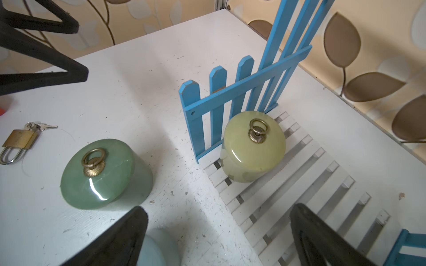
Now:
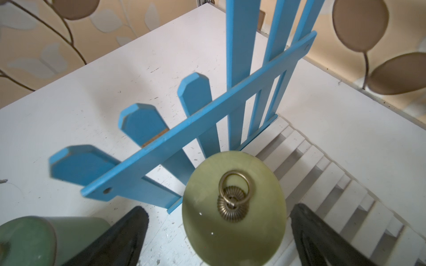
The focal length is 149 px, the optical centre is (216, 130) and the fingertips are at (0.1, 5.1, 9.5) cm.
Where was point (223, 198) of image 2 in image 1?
[252, 130]
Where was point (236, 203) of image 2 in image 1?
[260, 132]
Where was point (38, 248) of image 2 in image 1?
[126, 155]
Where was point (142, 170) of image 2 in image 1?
[207, 107]
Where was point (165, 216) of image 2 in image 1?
[191, 165]
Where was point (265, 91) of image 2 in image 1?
[275, 79]
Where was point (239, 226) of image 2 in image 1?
[260, 146]
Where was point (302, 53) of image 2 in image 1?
[301, 58]
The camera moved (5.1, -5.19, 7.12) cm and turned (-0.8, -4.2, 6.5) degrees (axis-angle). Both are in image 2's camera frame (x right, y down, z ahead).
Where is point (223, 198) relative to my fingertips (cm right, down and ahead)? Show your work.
In image 1: (252, 130)
Lens distortion: small
With the camera's turn undone = (252, 130) rotated by (0.8, 4.2, -6.5) degrees = (263, 123)
Shift in y = 123 - 198 = -75 px
Pixels from centre = 123 - 130 = -7 px
Depth = (focal length * move down - pixels from centre * move ahead) / shift = (149 * (-5.19) - (-7) * 7.12) / (-75) = (-773.31 - (-49.84)) / (-75) = -723.47 / (-75) = 9.6 cm
Right of the camera: about 0.4 cm
Down from the camera: about 4.1 cm
From the fingertips = (right, down, depth) - fingertips = (0.4, 4.1, 9.6) - (0.1, 5.1, 9.5) = (0.3, -1.0, 0.1) cm
If I closed now, would that point be between the fingertips? maybe
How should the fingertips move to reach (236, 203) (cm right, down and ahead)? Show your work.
In image 1: (260, 132)
Lens distortion: small
With the camera's turn undone = (260, 132) rotated by (0.8, 4.2, -6.5) degrees = (272, 124)
Shift in y = 124 - 203 = -79 px
Pixels from centre = 124 - 130 = -6 px
Depth = (focal length * move down - pixels from centre * move ahead) / shift = (149 * (-5.19) - (-6) * 7.12) / (-79) = (-773.31 - (-42.72)) / (-79) = -730.59 / (-79) = 9.2 cm
Right of the camera: about 1.2 cm
Down from the camera: about 4.2 cm
From the fingertips = (right, down, depth) - fingertips = (1.2, 4.2, 9.2) - (0.1, 5.1, 9.5) = (1.1, -0.9, -0.3) cm
If I closed now, would that point be between the fingertips? yes
